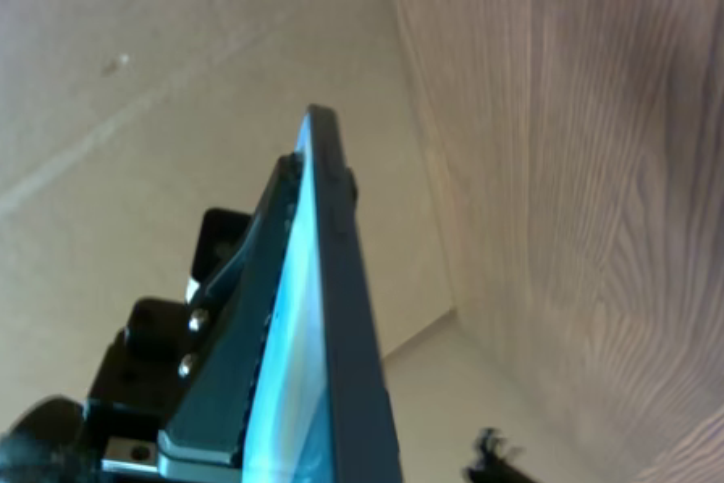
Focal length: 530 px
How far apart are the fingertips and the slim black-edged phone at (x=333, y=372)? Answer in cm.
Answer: approximately 3.3 centimetres
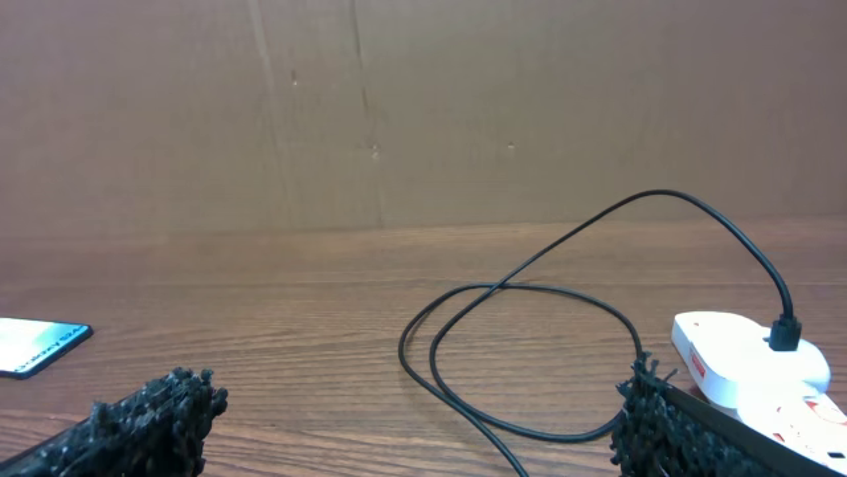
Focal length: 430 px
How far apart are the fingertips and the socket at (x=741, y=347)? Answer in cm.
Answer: approximately 28.8 centimetres
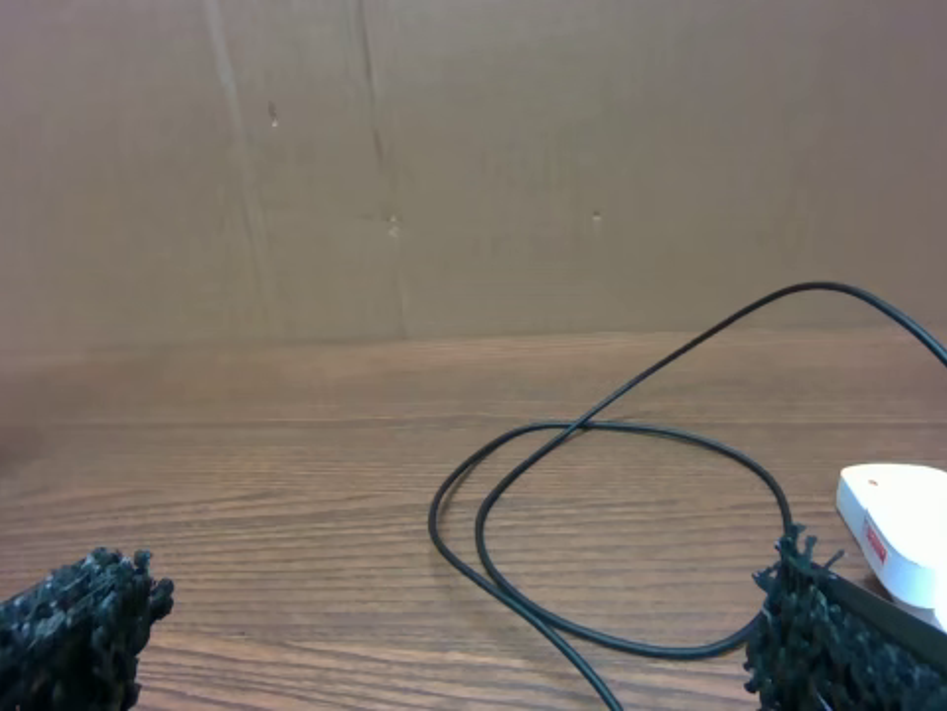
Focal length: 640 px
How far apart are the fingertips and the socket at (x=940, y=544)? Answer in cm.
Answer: approximately 27.6 centimetres
